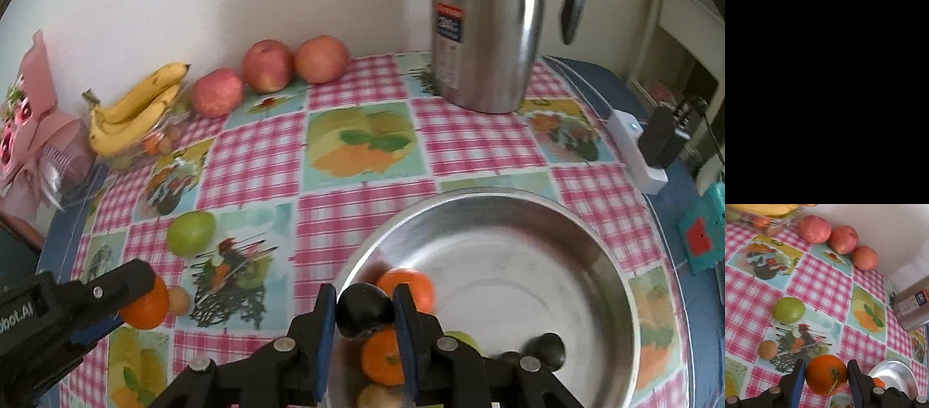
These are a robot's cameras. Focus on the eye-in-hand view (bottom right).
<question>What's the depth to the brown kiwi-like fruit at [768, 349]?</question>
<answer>Approx. 17.3 centimetres.</answer>
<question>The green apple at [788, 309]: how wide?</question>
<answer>Approx. 4.7 centimetres.</answer>
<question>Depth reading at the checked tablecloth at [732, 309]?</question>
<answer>Approx. 18.3 centimetres.</answer>
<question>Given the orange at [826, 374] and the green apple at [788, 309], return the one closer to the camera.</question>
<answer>The orange.</answer>
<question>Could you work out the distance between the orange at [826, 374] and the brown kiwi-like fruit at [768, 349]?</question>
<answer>Approx. 10.2 centimetres.</answer>
